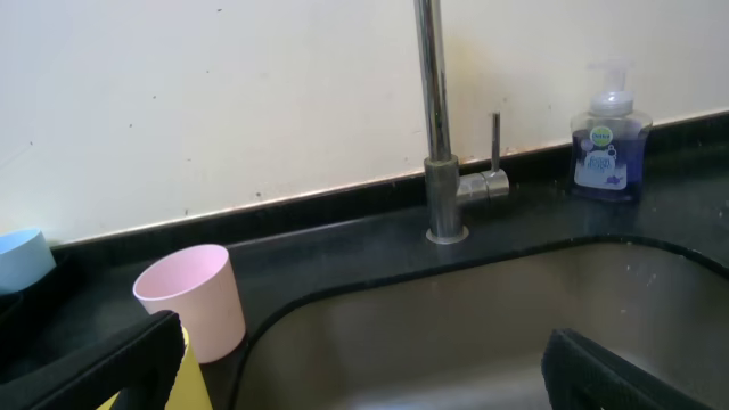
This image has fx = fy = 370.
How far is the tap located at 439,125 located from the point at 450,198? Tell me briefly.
The estimated distance from the point at 450,198 to the tap located at 439,125 is 7.9 cm.
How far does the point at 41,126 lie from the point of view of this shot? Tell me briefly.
The camera sees the point at 41,126 at a depth of 44.3 cm.
